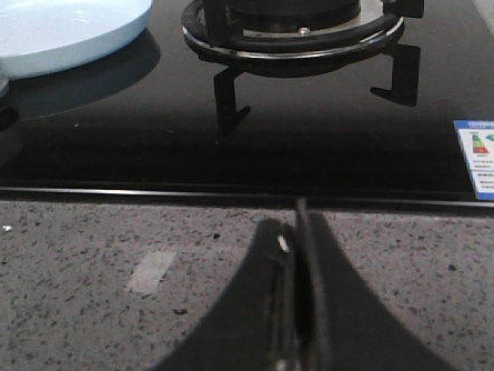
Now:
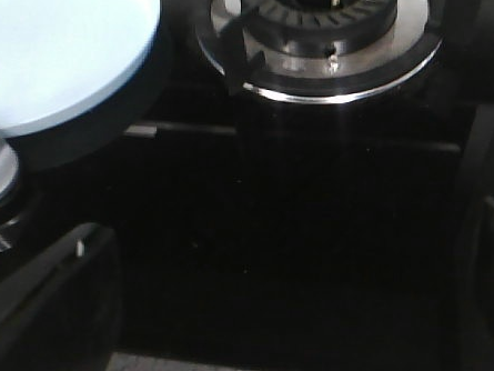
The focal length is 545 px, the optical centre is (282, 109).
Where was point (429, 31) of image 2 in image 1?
[387, 12]
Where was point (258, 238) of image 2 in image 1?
[230, 128]
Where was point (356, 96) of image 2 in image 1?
[325, 52]
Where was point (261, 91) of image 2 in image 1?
[238, 53]
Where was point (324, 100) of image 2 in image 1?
[296, 55]
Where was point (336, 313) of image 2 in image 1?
[304, 166]
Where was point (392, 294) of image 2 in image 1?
[358, 153]
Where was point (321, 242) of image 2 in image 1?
[290, 128]
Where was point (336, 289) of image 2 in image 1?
[304, 153]
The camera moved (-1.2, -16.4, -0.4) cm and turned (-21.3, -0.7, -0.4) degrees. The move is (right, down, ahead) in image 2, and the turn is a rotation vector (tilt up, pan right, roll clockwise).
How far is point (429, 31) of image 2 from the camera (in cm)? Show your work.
Match in image 1: (387, 12)
Lens distortion: small
Corrected for the turn = (387, 12) rotated by (21.3, 0.7, 0.4) degrees = (412, -223)
Parallax in y = -223 - 31 = -254 px
Pixels from centre = -223 - 109 = -332 px
Depth = (focal length * move down - pixels from centre * move ahead) / parallax = (545 * (-16.4) - (-332) * (-0.4)) / (-254) = (-8938 - 132.8) / (-254) = -9070.8 / (-254) = 35.7 cm
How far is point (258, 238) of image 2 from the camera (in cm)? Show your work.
Match in image 1: (230, 128)
Lens distortion: small
Corrected for the turn = (230, 128) rotated by (21.3, 0.7, 0.4) degrees = (235, -82)
Parallax in y = -82 - 238 = -320 px
Pixels from centre = -82 - 109 = -191 px
Depth = (focal length * move down - pixels from centre * move ahead) / parallax = (545 * (-16.4) - (-191) * (-0.4)) / (-320) = (-8938 - 76.4) / (-320) = -9014.4 / (-320) = 28.2 cm
